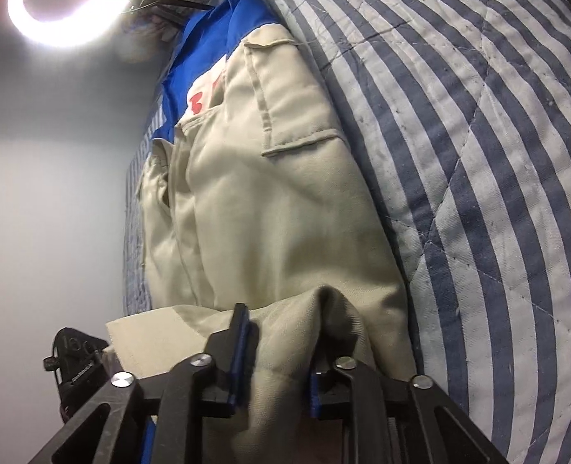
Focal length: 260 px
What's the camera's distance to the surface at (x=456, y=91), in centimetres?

8.8

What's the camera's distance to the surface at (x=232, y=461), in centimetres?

6.0

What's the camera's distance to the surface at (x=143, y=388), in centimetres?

6.2

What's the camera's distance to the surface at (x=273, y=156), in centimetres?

13.2

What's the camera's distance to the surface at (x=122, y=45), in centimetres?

67.9

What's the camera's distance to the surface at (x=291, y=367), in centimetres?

7.8

